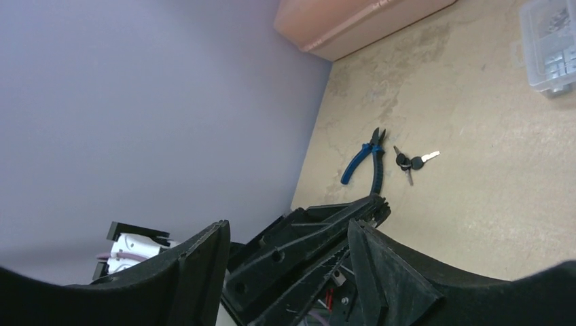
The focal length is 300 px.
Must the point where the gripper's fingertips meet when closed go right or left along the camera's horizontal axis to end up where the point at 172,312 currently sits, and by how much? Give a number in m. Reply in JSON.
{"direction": "left", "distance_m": 0.030}

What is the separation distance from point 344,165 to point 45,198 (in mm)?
666

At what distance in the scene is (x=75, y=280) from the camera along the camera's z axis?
2.200 feet

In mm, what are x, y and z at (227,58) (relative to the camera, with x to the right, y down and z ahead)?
(-173, -286, 776)

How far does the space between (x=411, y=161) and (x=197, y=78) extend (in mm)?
550

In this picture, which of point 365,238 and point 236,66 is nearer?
point 365,238

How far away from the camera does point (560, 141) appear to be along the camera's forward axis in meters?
0.353

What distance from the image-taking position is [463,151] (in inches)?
17.94

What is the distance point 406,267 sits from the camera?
0.262ft

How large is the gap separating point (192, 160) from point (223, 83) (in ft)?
0.712

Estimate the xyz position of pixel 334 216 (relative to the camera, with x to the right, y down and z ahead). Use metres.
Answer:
(0.032, 0.039, 0.228)

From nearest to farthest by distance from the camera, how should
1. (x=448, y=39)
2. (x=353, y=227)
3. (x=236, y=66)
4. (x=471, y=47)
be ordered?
(x=353, y=227), (x=471, y=47), (x=448, y=39), (x=236, y=66)

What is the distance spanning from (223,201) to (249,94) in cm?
30.1

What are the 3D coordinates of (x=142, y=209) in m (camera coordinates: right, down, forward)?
(-0.370, 0.105, 0.721)

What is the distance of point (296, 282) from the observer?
0.206 meters

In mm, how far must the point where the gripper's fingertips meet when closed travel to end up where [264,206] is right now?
723

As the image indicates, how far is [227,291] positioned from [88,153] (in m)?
0.633

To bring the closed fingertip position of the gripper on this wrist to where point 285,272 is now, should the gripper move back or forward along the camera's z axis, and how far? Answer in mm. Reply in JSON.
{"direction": "forward", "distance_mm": 56}

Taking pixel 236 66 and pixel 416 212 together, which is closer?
pixel 416 212

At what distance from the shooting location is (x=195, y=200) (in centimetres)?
77.5

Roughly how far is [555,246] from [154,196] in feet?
2.483

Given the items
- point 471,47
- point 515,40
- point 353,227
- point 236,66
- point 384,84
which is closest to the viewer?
point 353,227

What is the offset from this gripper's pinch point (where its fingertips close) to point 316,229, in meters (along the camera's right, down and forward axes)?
(0.020, 0.021, 0.078)

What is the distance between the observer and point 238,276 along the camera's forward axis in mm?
200

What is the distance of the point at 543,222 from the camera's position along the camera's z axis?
1.128 feet

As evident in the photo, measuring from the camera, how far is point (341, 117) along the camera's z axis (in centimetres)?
76.8
